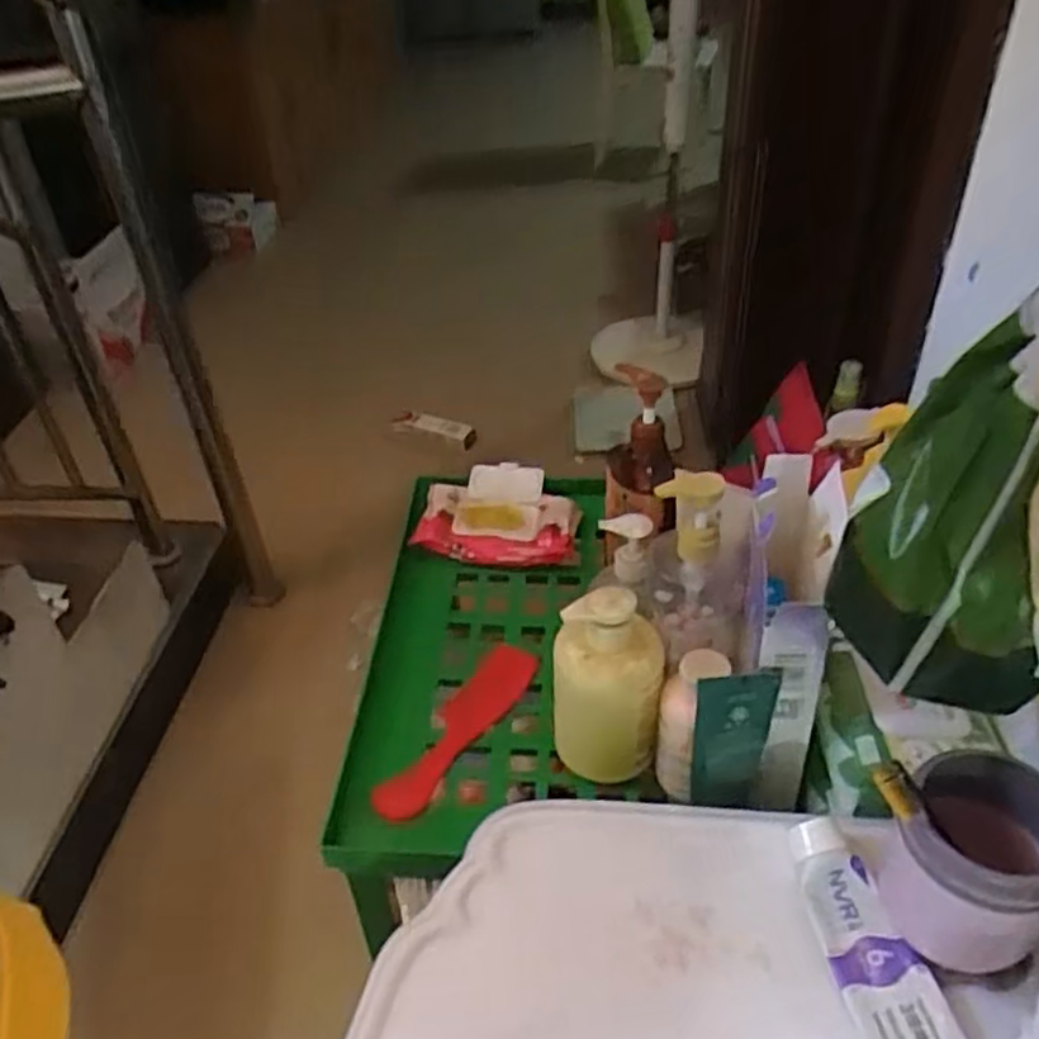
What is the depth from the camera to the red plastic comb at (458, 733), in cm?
81.0
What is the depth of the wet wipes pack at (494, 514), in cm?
101.7
